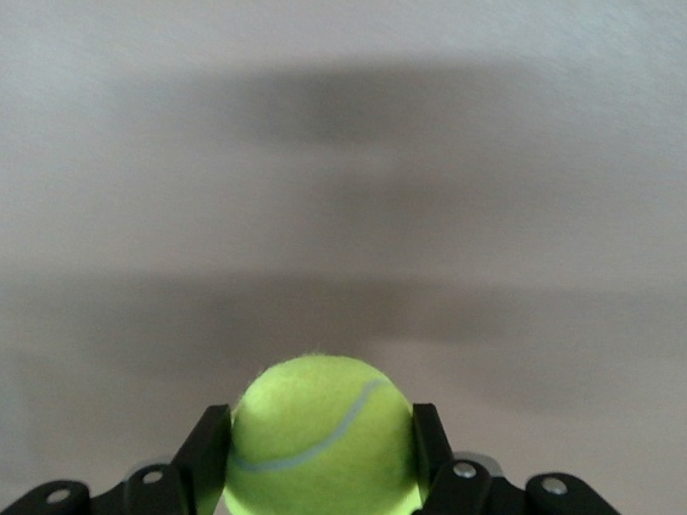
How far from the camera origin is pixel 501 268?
0.212 metres

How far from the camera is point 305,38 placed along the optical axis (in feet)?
0.641

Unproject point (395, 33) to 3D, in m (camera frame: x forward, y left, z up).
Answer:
(0.187, -0.021, 0.090)

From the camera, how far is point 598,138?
18.3cm

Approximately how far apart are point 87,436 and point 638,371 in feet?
1.114

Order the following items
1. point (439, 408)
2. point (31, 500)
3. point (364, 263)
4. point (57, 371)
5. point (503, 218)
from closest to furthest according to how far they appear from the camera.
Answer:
point (31, 500)
point (503, 218)
point (364, 263)
point (439, 408)
point (57, 371)

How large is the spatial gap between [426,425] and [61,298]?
24.2 centimetres

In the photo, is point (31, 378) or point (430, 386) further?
point (31, 378)

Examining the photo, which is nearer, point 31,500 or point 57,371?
point 31,500

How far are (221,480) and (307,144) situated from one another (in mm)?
139

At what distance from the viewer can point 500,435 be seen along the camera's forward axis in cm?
24.5

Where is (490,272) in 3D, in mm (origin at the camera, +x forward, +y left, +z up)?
(214, -67, -7)

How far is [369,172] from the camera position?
0.210 m

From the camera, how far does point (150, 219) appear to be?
0.247 meters

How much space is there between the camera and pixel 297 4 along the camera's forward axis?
0.627 feet

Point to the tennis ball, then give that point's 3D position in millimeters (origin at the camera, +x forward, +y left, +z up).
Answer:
[318,438], at (131, 7, -50)

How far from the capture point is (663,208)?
18.7 cm

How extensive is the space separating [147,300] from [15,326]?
10.6 cm
